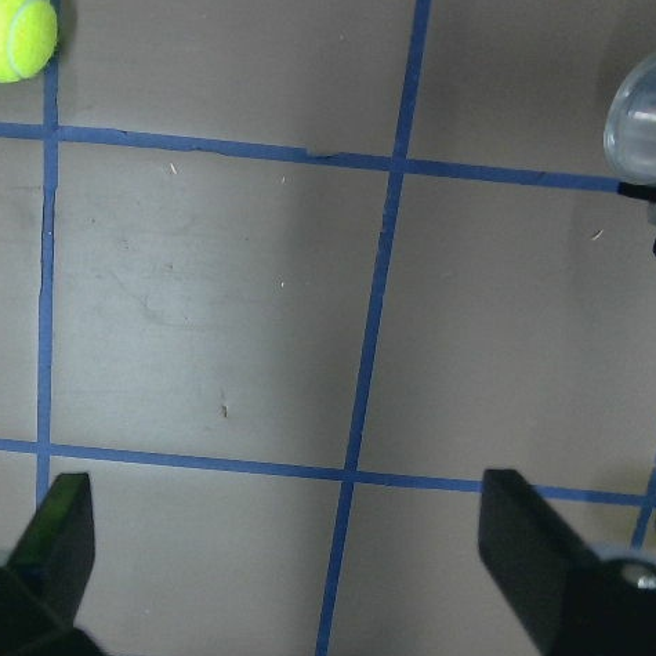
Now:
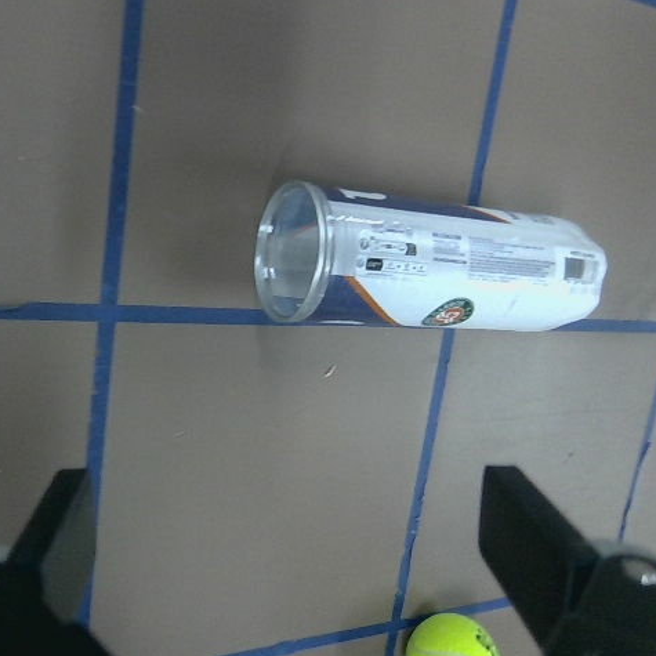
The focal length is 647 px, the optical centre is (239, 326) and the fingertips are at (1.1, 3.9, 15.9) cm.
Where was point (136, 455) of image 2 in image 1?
[412, 287]
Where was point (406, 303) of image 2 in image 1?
out of view
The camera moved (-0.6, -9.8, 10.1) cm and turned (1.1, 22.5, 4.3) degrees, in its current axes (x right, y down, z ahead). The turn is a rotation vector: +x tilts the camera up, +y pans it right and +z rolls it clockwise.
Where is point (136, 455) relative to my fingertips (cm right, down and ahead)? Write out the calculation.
Same point in image 1: (412, 287)
Lens distortion: small
Without the rotation = (412, 287) rotated by (-1.1, -22.5, -4.3) degrees = (151, 297)
Shift in y = 297 - 455 = -158 px
Pixels from centre = 297 - 326 = -29 px
Depth = (focal length * move down - pixels from centre * move ahead) / shift = (647 * (-9.8) - (-29) * 10.1) / (-158) = (-6340.6 - (-292.9)) / (-158) = -6047.7 / (-158) = 38.3 cm
Right of the camera = (x - centre x) * depth / focal length = (136 - 239) * 38.3 / 647 = -6.1 cm
Down from the camera = (y - centre y) * depth / focal length = (455 - 326) * 38.3 / 647 = 7.6 cm
From the fingertips = (right, down, depth) - fingertips = (-6.1, 7.6, 38.3) - (1.1, 3.9, 15.9) = (-7.2, 3.7, 22.4) cm
Between the fingers? no
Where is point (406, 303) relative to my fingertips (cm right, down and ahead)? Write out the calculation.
Same point in image 1: out of view, so can't triangulate
Depth by eye ~ 34.6 cm
Right of the camera = (x - centre x) * depth / focal length = (406 - 239) * 34.6 / 647 = 8.9 cm
Down from the camera = (y - centre y) * depth / focal length = (303 - 326) * 34.6 / 647 = -1.2 cm
From the fingertips = (right, down, depth) - fingertips = (8.9, -1.2, 34.6) - (1.1, 3.9, 15.9) = (7.8, -5.1, 18.7) cm
Between the fingers? no
